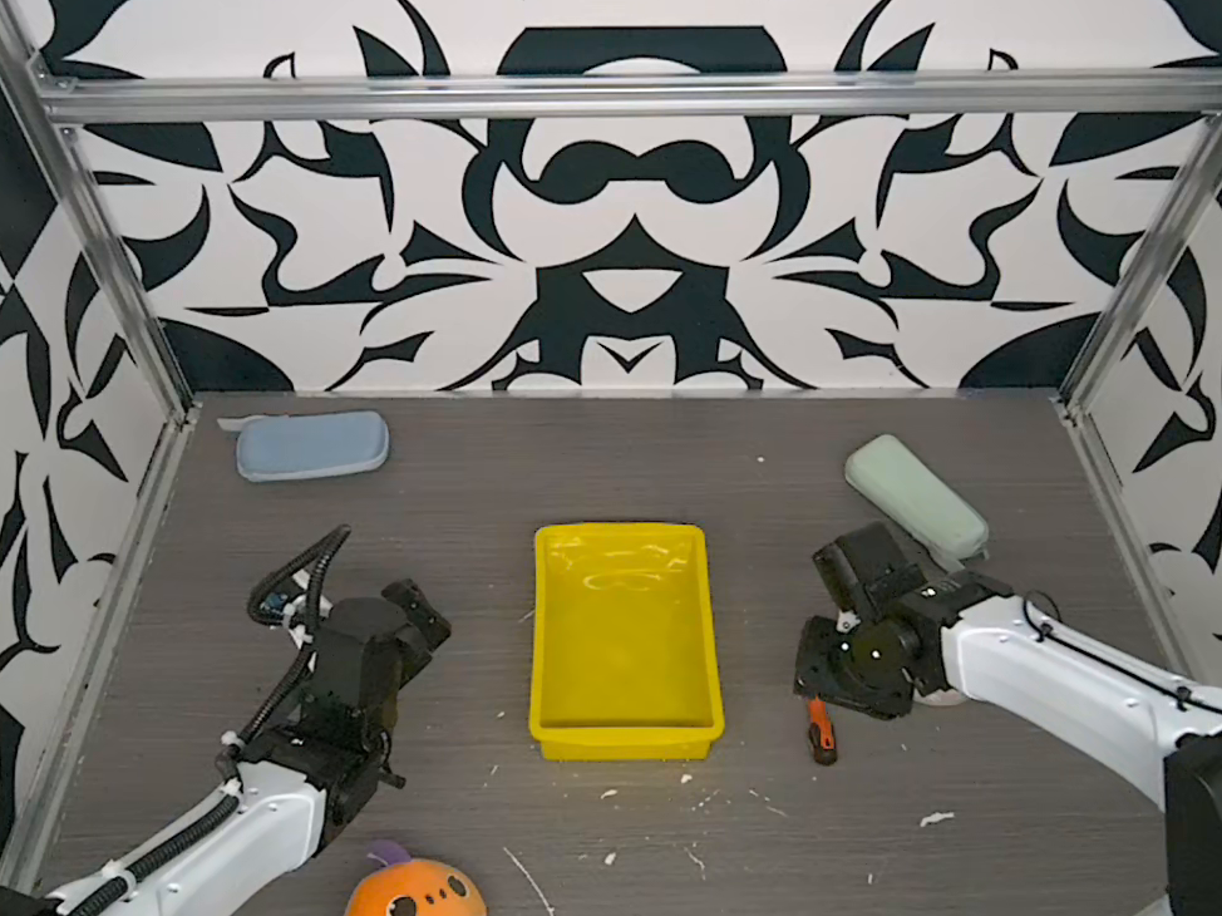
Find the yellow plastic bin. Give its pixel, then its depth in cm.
(625, 664), 99.3 cm
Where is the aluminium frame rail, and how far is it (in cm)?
(53, 98), 93.9 cm
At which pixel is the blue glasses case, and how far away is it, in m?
(310, 444), 1.146 m
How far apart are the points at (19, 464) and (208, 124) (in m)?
0.40
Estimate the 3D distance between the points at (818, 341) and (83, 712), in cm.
95.7
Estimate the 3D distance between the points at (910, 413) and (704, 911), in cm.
71.7
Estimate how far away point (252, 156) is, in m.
1.02
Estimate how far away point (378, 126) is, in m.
1.00
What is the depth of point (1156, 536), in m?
1.14
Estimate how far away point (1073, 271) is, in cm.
114.6
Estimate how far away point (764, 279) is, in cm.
115.0
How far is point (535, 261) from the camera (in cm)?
113.5
